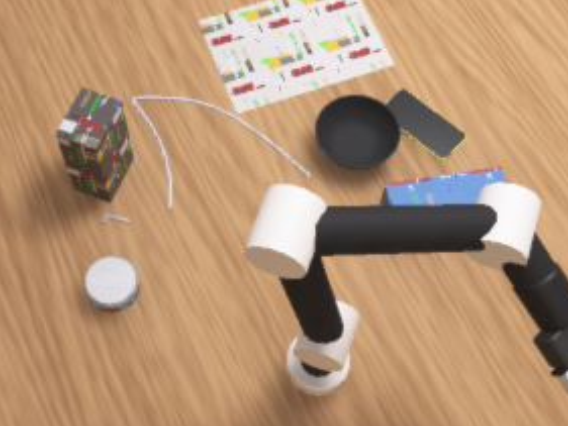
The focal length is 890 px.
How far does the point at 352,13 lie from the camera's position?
5.380 feet

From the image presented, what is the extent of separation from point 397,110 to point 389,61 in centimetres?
10.6

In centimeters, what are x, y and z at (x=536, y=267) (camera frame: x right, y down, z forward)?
(28.8, 6.2, 103.9)

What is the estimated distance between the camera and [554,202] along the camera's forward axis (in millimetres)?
1491

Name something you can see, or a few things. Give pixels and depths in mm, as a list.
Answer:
- box (96, 144): 1291 mm
- phone (425, 126): 1533 mm
- bowl (356, 132): 1526 mm
- can (112, 283): 1352 mm

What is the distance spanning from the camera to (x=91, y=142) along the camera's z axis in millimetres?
1292

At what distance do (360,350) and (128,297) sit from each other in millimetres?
364

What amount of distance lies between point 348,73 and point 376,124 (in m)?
0.12

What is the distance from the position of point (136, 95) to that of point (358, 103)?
1.262 feet

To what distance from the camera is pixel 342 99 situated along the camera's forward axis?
150.6 centimetres

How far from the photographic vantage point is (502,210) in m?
1.03

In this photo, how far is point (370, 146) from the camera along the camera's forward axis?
1516 mm

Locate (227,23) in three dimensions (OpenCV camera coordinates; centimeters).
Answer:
(-10.3, -34.6, 161.7)

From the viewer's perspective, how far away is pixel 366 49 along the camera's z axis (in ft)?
5.27

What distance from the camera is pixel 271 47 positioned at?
1.60 metres
